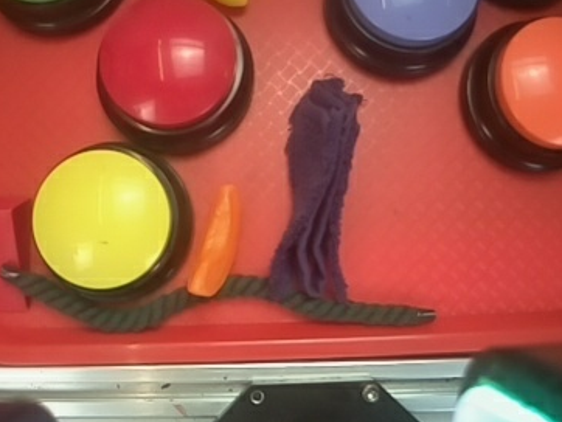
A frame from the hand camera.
Operator: how far away is the point at (x=416, y=162) from the camera in this shot
Robot: 29.3 cm
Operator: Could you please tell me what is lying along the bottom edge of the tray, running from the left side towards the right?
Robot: It is a piece of dark green twisted rope.
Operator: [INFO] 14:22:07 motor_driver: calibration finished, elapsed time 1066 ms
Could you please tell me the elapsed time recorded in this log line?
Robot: 1066 ms
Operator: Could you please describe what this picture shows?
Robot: A red tray seen from above holds several colourful round buttons with black bases, along with a piece of cloth, a length of rope and a small orange object.
Operator: Is the red tray at (x=482, y=225) further back in the scene than the dark purple fuzzy folded cloth at (x=317, y=193)?
Robot: yes
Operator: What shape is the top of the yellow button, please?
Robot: Round, like a circle
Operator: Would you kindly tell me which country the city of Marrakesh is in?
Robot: Morocco
